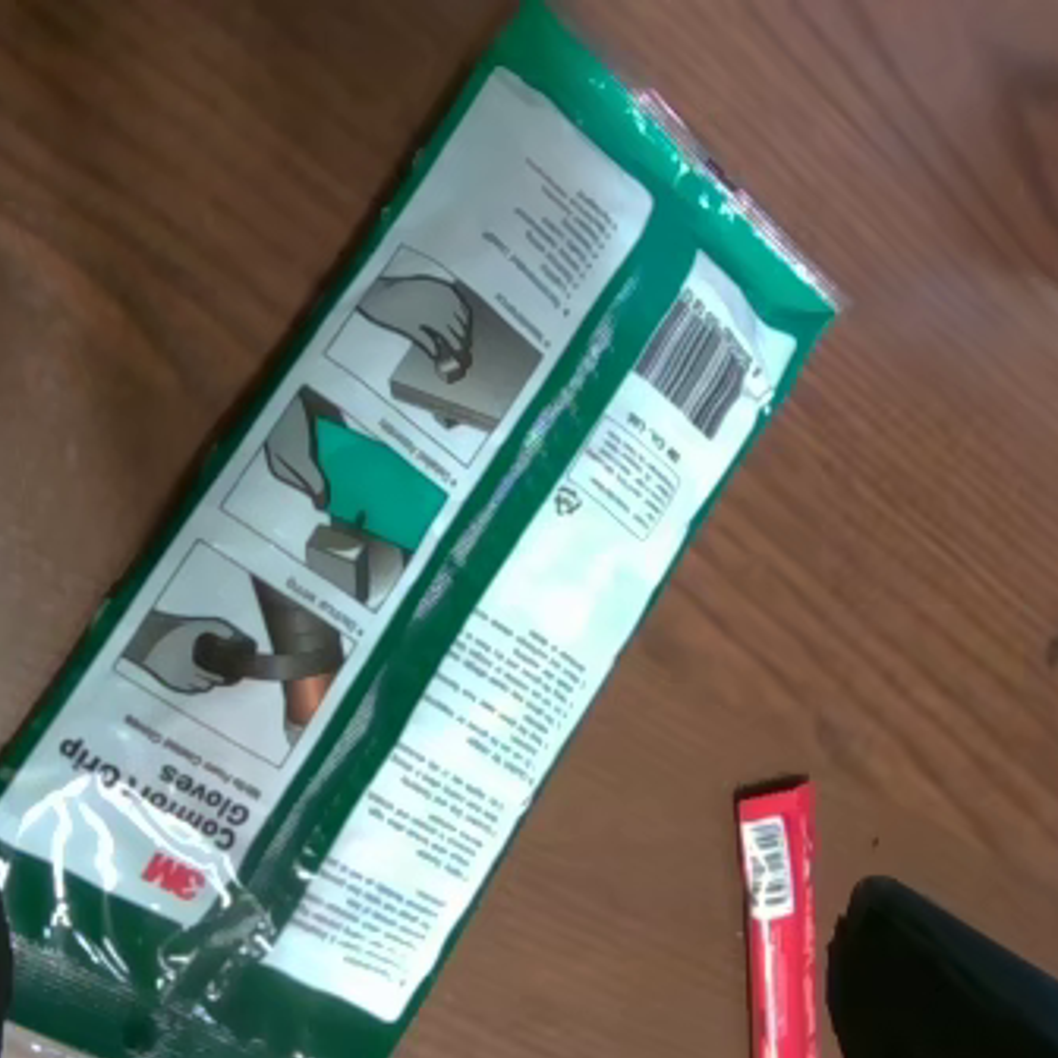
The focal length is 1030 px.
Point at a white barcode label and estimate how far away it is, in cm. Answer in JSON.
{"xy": [766, 839], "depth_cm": 34.0}
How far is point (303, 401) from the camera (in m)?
0.26
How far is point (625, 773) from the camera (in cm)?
32.6
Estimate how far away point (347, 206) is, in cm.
27.7
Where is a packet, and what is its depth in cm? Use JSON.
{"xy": [262, 785], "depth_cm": 26.6}
